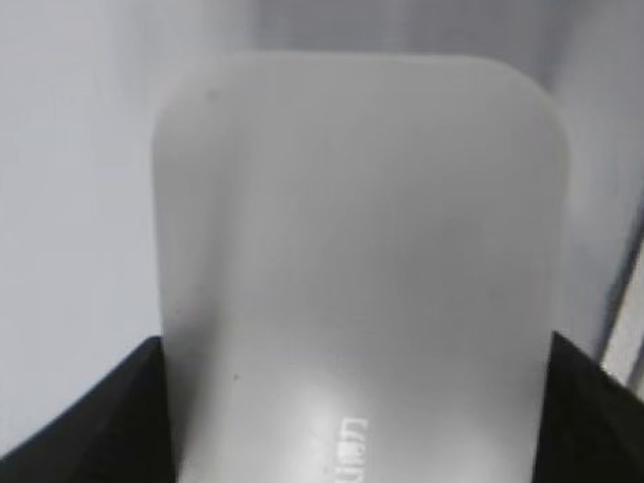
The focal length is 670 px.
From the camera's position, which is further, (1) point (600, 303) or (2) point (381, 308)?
(1) point (600, 303)

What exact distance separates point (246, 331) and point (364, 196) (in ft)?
0.095

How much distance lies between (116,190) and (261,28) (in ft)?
0.215

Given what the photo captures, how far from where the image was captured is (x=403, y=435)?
0.365 feet

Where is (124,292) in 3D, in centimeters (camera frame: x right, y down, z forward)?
(-6.3, 1.6, 21.9)

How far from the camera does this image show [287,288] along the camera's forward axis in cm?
10.6

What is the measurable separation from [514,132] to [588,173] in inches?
4.06

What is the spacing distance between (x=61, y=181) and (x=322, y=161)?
13.1 cm

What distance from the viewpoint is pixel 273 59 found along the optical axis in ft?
0.318

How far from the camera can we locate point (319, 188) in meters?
0.101

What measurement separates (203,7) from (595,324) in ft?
0.490

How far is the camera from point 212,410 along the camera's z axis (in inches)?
4.43

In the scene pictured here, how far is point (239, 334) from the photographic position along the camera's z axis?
0.109 meters

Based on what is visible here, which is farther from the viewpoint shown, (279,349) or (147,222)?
(147,222)

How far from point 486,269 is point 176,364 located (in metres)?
0.051

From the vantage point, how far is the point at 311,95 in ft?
0.320

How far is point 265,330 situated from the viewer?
0.354 feet

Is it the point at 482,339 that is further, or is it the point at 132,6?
the point at 132,6

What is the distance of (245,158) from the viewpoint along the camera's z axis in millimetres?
101

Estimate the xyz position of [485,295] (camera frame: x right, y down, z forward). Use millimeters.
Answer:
(25, 8, 104)

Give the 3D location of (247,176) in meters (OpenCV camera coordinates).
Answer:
(-0.011, -0.010, 0.102)
